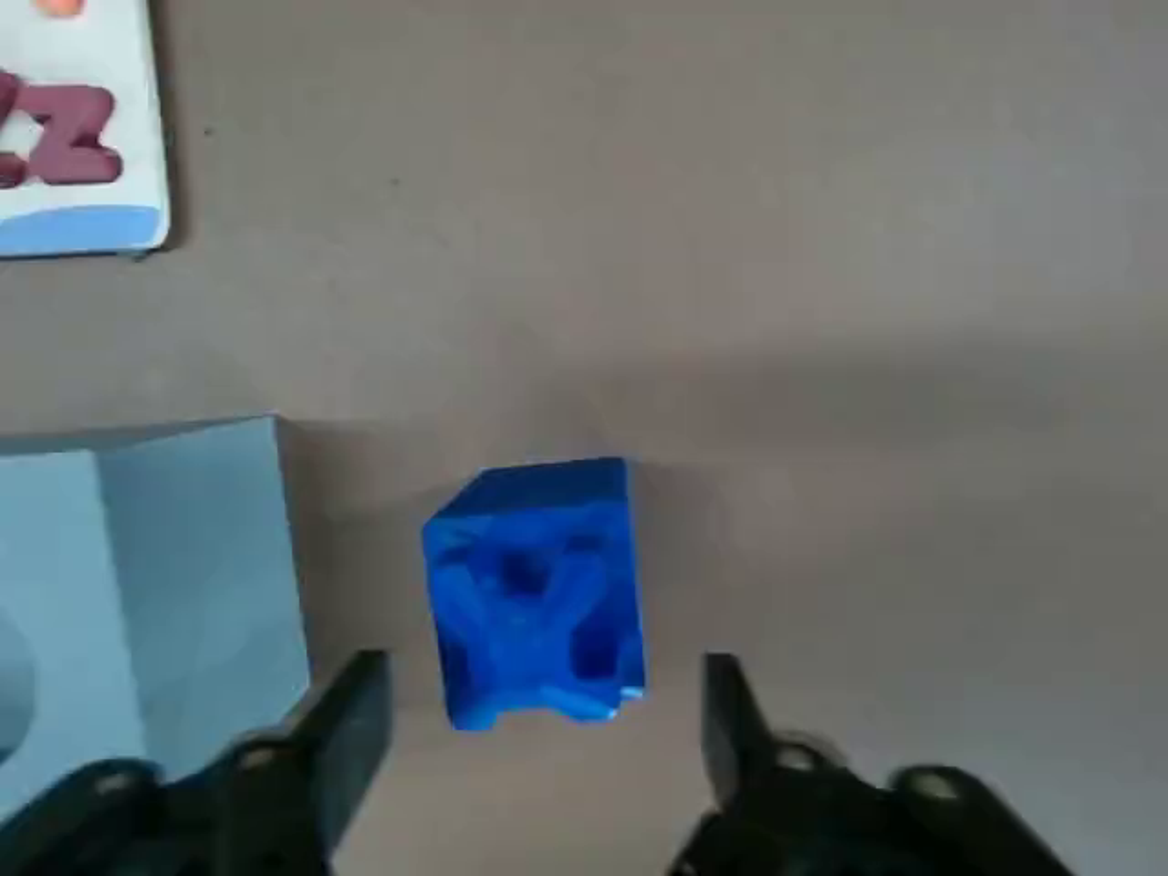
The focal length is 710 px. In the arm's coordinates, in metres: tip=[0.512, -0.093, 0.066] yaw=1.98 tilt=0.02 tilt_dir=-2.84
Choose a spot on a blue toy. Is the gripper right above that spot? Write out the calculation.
Blue toy: at (533, 590)
Spot straight below the gripper: (549, 677)
Offset right in the image ≈ -0.002 m
Offset up in the image ≈ 0.023 m
Image right, in the arm's axes = (cos(yaw), sin(yaw)) = (cos(1.98), sin(1.98)) = (-0.398, 0.917)
Image up, in the arm's axes = (-sin(yaw), cos(yaw)) = (-0.917, -0.398)
Move = offset right * image right + offset up * image up = -0.002 * (-0.398, 0.917) + 0.023 * (-0.917, -0.398) = (-0.020, -0.011) m
Goal = tip + move = (0.512, -0.093) + (-0.020, -0.011) = (0.492, -0.104) m
Distance to move = sqrt((-0.020)^2 + (-0.011)^2) = 0.023 m
Lined up (within 0.02 m)? 0.023 >= 0.02, so no
